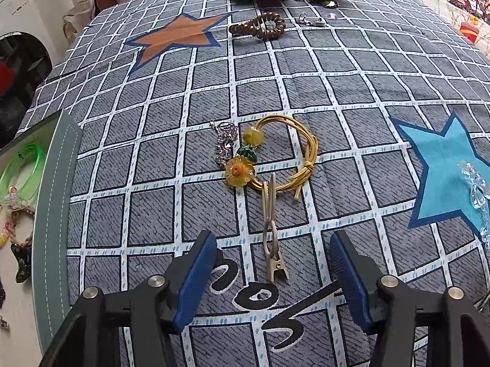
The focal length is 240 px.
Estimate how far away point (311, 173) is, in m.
0.14
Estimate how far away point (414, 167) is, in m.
0.15
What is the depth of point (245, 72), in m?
0.20
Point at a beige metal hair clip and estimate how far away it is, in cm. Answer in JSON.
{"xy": [274, 263], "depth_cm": 11.7}
